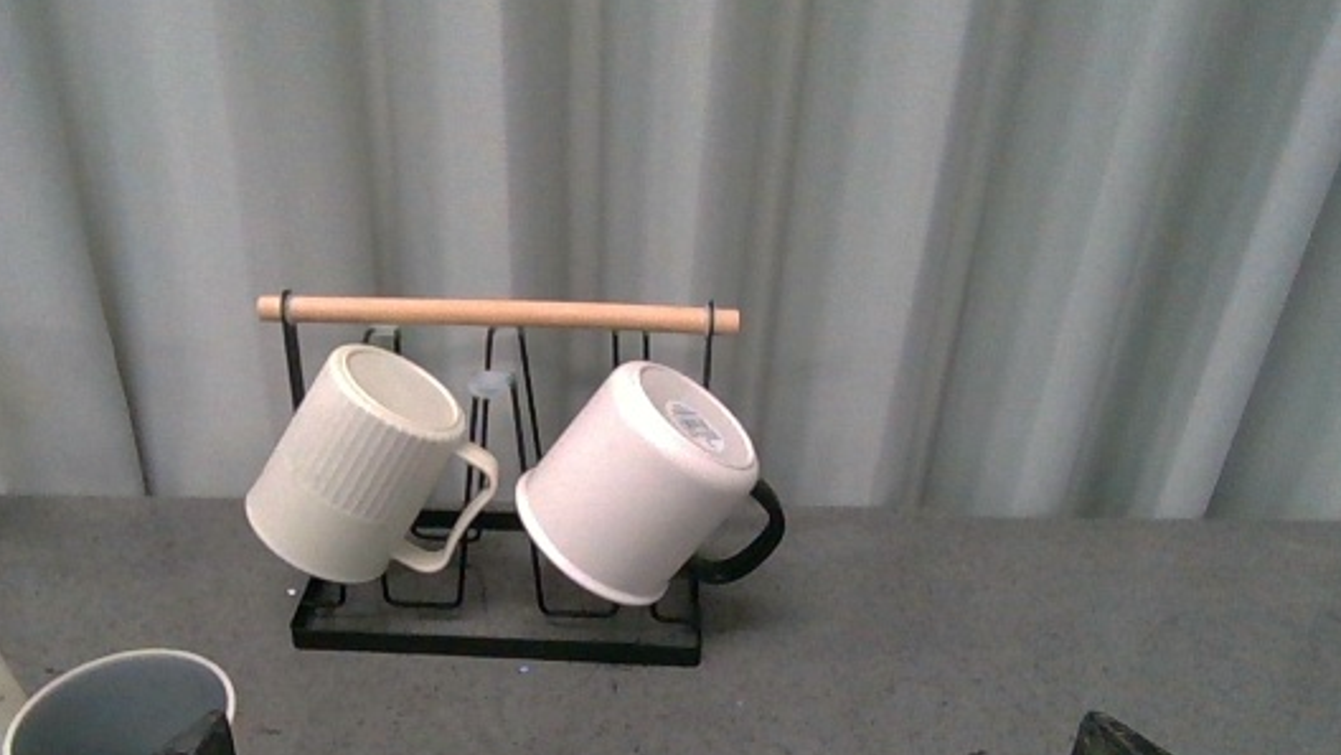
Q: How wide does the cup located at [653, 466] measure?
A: Around 4.4 in, I'd say.
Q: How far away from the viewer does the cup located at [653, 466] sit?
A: Roughly 18.0 in.
